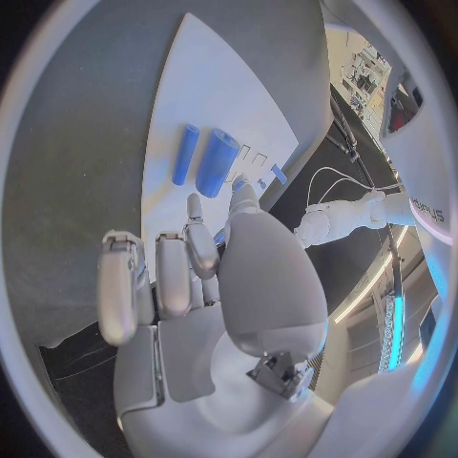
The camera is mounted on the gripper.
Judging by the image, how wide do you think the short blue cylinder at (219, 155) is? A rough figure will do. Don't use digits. three centimetres
